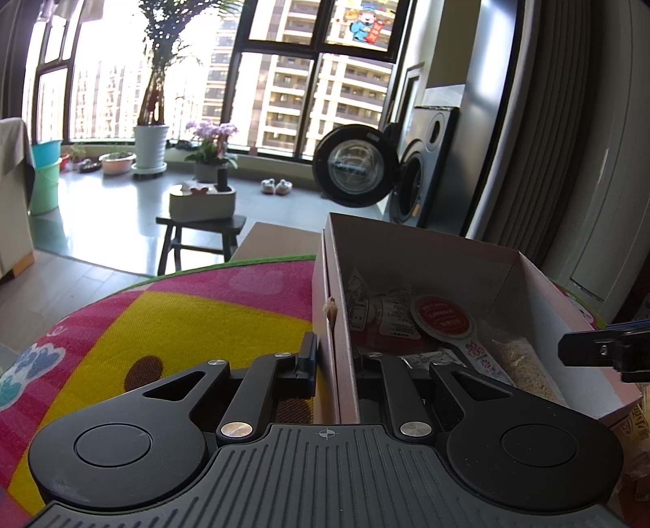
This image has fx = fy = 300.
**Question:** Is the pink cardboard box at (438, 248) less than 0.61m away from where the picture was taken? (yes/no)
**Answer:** Yes.

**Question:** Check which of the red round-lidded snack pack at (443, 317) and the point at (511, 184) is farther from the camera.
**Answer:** The point at (511, 184) is farther.

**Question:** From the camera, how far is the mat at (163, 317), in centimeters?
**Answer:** Depth: 18.9cm.

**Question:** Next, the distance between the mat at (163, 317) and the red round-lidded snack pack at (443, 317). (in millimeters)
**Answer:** About 211mm apart.

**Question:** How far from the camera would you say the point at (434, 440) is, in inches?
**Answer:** I'd estimate 2.2in.

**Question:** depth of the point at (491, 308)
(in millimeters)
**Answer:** Depth: 267mm.

